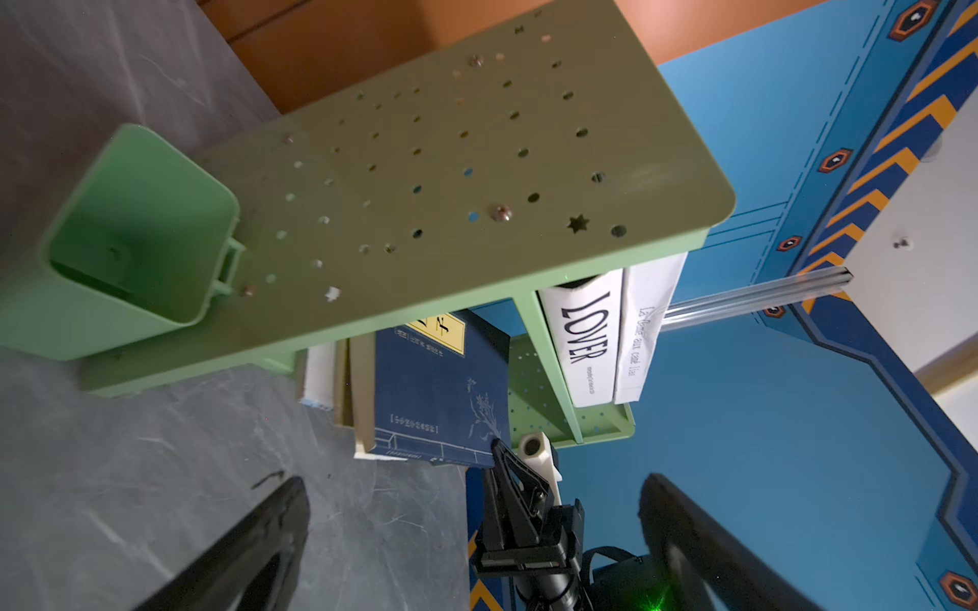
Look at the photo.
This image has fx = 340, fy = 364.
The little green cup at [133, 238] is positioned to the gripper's left.
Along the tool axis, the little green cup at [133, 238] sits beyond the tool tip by 166 millimeters.
